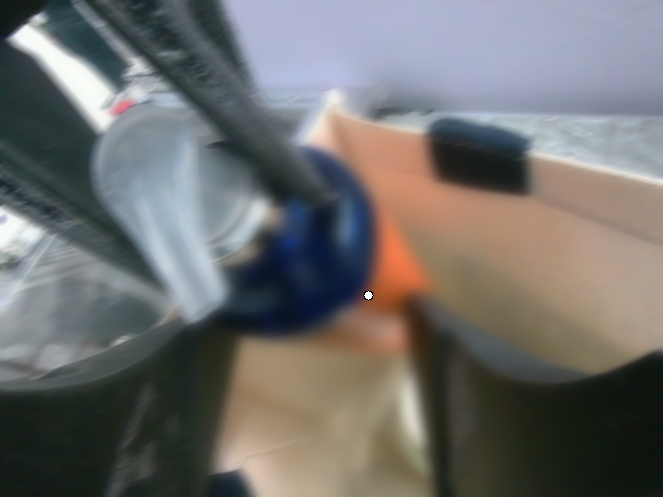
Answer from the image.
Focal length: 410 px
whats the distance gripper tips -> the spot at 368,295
4.1 centimetres
